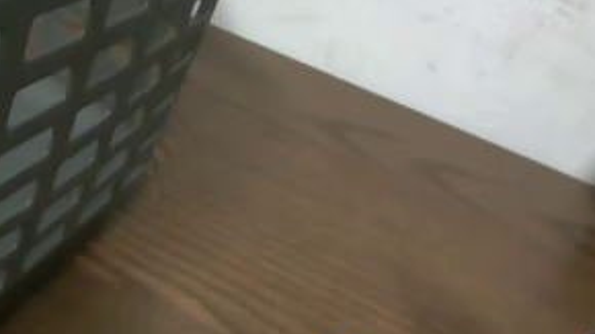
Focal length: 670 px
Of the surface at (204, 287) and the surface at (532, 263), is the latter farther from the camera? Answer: yes
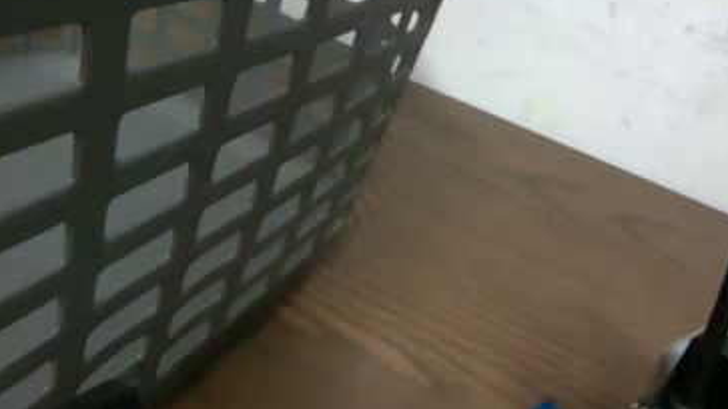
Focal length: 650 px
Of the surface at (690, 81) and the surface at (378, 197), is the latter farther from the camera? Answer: no
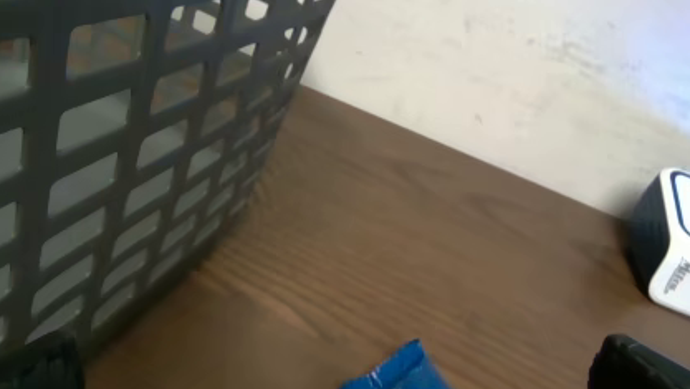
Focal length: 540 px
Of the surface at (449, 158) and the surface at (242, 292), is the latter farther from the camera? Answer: no
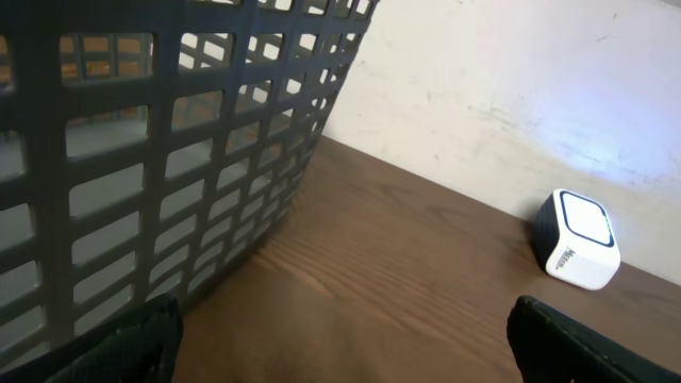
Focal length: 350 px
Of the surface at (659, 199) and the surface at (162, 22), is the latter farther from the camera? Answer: no
